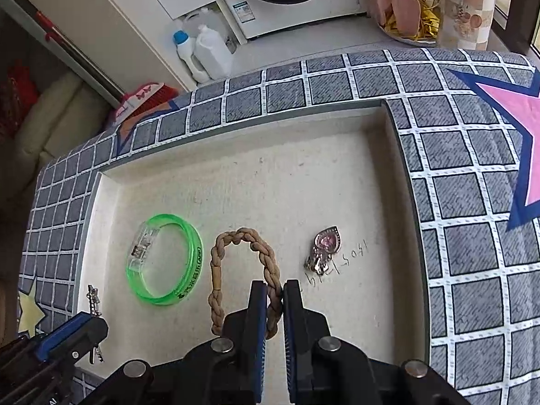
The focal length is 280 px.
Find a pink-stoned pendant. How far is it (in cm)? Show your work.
Pixel: (324, 250)
Endpoints: (311, 271), (336, 226)
Span in pixels = sqrt((336 - 311)^2 + (271 - 226)^2) = 51 px
True span: about 3.4 cm
Depth = focal length * true span / span in pixels = 280 * 3.4 / 51 = 18.7 cm
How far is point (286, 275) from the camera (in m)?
0.192
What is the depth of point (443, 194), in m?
0.176
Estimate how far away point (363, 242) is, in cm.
18.2
